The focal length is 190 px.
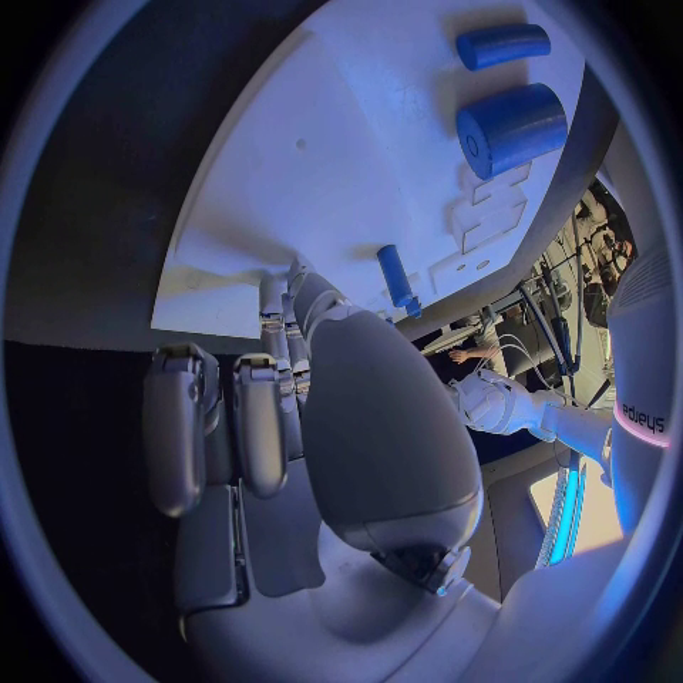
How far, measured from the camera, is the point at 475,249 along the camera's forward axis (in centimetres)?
18.3

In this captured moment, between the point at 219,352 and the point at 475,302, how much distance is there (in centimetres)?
65.5

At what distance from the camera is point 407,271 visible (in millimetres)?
208

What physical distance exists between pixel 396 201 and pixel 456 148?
0.050 meters

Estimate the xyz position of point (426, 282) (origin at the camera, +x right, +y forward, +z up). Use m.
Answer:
(0.125, 0.244, 0.064)

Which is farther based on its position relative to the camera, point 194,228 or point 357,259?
point 357,259

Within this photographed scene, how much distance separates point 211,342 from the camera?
231 millimetres

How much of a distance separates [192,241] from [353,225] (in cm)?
10.8

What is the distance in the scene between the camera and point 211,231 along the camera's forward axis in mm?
92

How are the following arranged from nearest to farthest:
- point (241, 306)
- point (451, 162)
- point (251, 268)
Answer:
point (451, 162) < point (251, 268) < point (241, 306)

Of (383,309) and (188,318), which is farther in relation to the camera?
(383,309)

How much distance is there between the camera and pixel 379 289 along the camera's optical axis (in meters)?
0.230

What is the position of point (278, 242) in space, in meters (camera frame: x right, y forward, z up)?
(-0.039, 0.120, 0.053)

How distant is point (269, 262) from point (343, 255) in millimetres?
61

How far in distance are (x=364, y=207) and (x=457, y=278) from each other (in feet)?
0.722

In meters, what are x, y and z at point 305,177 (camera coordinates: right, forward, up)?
(-0.016, 0.085, 0.068)

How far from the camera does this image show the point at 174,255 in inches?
3.84

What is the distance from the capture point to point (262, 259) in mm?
129

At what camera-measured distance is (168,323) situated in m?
0.156

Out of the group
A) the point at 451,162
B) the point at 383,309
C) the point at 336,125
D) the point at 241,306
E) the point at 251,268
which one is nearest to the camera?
the point at 336,125

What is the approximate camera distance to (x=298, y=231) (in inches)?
4.61

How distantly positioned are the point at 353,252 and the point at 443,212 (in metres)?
0.083

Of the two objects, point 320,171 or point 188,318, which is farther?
point 188,318
